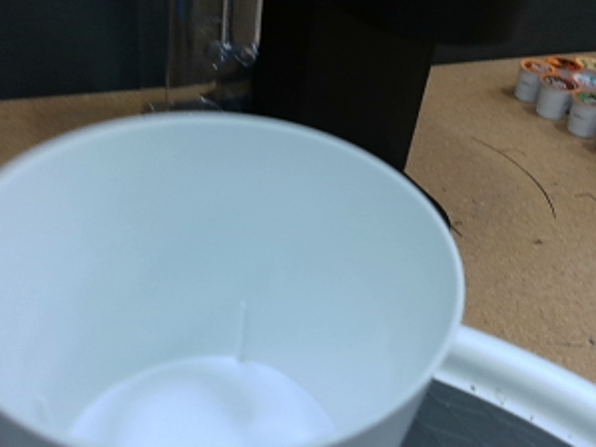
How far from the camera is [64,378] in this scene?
12.6 centimetres

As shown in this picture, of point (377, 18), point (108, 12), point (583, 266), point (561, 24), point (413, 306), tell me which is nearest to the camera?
point (413, 306)

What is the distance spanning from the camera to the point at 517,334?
17.56 inches

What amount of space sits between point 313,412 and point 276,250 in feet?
0.128

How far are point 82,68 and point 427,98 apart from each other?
1.343ft

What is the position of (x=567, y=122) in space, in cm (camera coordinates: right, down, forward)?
(33.5, -12.5, 75.7)

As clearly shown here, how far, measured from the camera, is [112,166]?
4.31 inches

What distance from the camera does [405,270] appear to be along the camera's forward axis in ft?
0.350

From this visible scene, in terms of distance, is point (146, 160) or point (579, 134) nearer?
point (146, 160)

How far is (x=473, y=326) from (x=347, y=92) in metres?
0.201

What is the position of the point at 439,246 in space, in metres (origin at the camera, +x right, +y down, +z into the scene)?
(0.022, 0.004, 0.096)

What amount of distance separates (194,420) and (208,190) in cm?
5.3

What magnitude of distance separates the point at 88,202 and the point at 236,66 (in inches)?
15.59

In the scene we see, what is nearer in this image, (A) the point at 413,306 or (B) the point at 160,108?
(A) the point at 413,306

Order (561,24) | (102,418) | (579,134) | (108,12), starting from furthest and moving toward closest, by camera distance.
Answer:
(561,24) > (579,134) > (108,12) > (102,418)

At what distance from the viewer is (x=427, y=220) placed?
3.92 inches

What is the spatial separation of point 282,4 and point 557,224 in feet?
1.061

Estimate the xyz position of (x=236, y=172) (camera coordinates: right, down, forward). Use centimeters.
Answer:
(-1.2, -1.0, 11.9)

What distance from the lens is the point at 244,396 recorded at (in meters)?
0.142

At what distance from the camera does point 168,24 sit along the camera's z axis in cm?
46.9

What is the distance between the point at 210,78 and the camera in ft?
1.610

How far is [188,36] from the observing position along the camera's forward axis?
0.464 m

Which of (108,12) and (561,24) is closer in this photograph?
(108,12)
